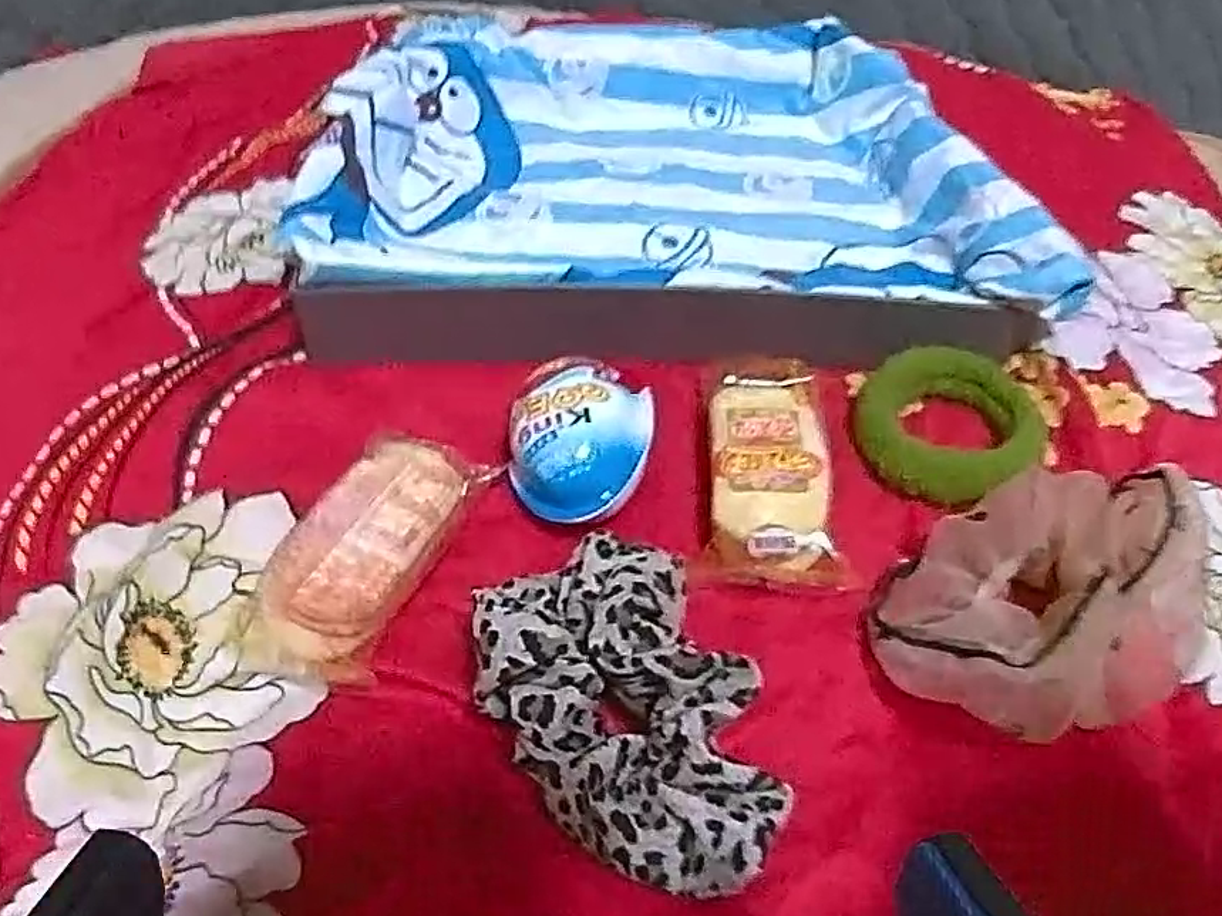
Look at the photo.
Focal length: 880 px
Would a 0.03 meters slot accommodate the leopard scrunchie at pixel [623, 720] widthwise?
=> No
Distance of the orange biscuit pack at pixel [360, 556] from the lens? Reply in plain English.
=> About 0.262 meters from the camera.
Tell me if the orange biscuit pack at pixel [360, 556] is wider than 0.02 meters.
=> Yes
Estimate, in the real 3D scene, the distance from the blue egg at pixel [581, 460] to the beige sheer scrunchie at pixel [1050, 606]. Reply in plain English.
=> It's about 0.156 meters.
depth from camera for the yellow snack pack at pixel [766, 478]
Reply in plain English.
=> Depth: 0.279 meters.
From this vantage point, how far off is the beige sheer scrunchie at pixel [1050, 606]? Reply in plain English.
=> About 0.236 meters from the camera.
